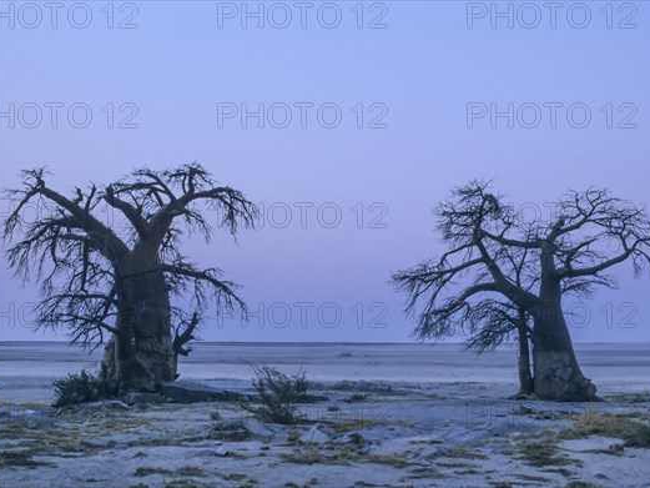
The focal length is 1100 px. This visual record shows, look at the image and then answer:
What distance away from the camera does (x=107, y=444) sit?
17484 mm

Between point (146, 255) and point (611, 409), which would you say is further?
point (146, 255)

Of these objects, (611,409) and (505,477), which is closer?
(505,477)

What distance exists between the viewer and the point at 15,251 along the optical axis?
94.1 feet

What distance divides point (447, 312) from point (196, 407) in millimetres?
7674

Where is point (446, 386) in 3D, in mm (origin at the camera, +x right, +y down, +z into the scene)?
(4437, 5215, 40258)

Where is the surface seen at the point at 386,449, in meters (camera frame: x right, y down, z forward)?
(0.97, 3.28, 17.50)

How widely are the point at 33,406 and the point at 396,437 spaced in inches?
443

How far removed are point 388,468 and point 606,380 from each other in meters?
34.6

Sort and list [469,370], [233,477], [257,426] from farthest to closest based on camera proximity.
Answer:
[469,370] > [257,426] > [233,477]

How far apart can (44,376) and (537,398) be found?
93.9 feet

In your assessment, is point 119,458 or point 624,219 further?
point 624,219

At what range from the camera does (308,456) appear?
1630 cm

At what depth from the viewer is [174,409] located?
2453cm

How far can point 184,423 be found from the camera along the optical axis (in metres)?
21.4

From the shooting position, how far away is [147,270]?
29.2 metres

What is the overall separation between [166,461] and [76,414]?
8161 millimetres

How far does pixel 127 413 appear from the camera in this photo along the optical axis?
23479mm

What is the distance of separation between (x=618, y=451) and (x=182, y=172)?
645 inches

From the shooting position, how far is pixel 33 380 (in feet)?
152

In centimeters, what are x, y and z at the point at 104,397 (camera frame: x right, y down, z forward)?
(-550, 383, 2748)

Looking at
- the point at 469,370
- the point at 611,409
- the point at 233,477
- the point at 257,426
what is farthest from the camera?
the point at 469,370

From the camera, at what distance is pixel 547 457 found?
54.5ft
